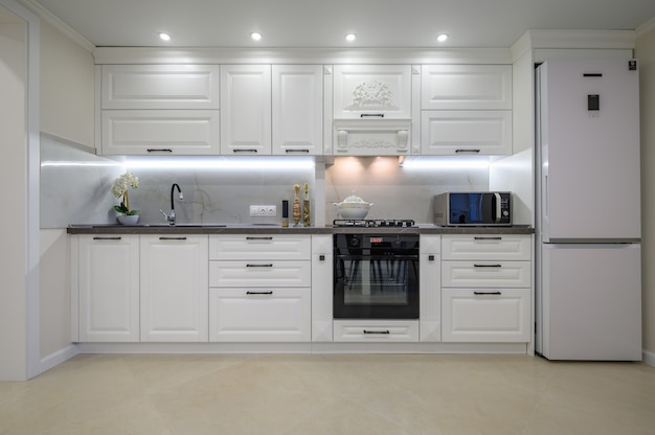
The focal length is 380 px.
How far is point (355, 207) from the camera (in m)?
3.090
